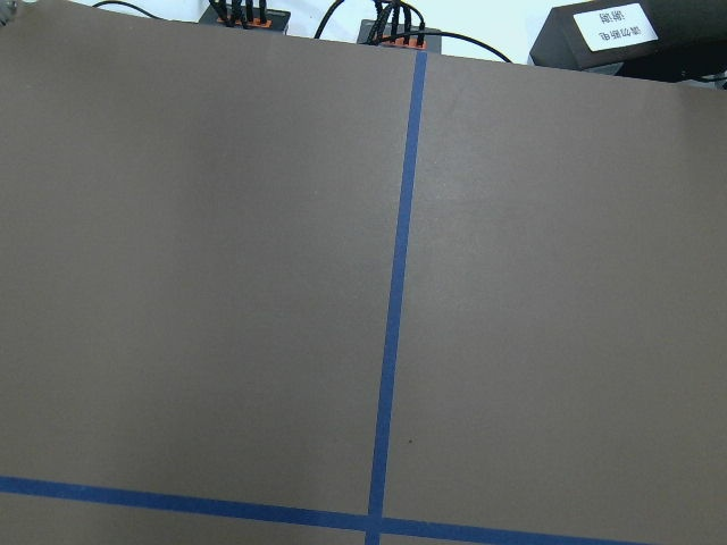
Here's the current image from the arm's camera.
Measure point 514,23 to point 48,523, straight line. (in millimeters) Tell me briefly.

distance from point 514,23 to point 48,523 is roughly 668mm

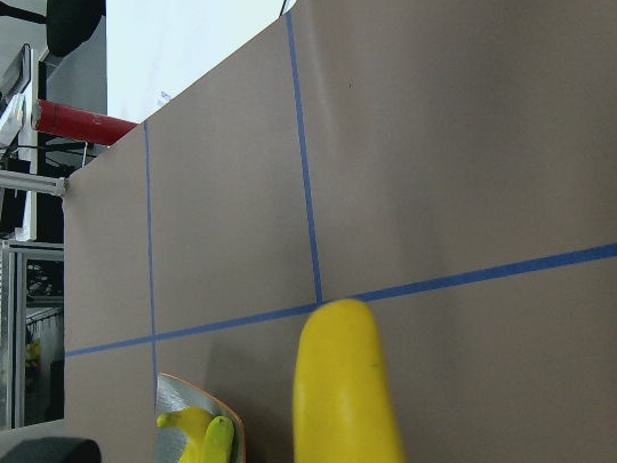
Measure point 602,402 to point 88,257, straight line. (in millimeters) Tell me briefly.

distance from point 602,402 to point 88,257 is roughly 948mm

